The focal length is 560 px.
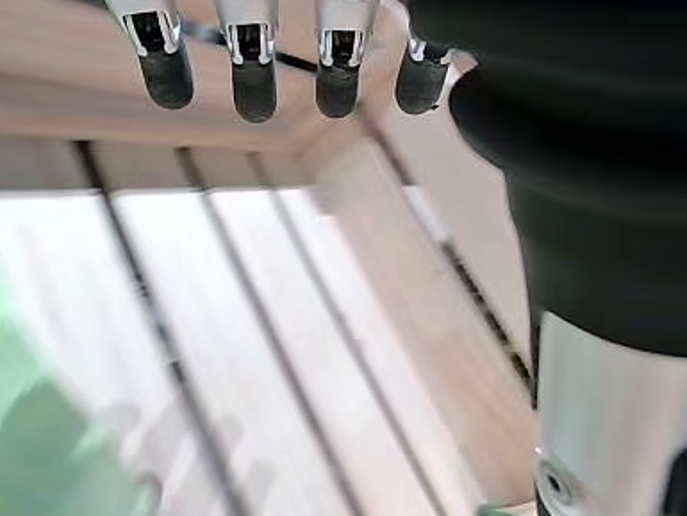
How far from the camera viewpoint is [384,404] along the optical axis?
1.396 feet

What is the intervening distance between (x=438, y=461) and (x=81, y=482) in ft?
0.968

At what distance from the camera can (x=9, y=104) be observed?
265 millimetres

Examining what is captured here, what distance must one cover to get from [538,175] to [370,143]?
441 millimetres

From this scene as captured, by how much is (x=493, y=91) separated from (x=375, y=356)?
392 millimetres

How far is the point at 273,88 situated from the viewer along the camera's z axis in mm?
177

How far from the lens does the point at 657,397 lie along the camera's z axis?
7.7 cm

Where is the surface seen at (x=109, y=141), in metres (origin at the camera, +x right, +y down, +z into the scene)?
(-0.140, -0.069, 0.320)

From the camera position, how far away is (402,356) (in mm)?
478

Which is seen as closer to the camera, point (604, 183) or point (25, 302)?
point (604, 183)

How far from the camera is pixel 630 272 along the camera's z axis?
0.225 feet

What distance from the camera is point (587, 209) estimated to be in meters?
0.066

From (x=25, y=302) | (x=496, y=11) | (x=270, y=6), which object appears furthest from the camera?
(x=25, y=302)

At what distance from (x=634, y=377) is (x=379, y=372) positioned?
1.216 ft

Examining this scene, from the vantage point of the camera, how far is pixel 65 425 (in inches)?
8.74

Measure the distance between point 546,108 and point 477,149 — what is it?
0.011 m

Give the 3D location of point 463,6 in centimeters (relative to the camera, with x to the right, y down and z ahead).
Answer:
(1.3, -2.7, 6.1)

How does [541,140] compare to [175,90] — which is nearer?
[541,140]

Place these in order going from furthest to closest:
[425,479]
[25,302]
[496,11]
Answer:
[425,479] → [25,302] → [496,11]

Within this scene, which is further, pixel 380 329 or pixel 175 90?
pixel 380 329

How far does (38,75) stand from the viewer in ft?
0.894

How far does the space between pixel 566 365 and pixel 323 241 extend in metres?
0.388

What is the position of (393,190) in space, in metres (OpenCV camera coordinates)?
(0.043, -0.060, 0.490)
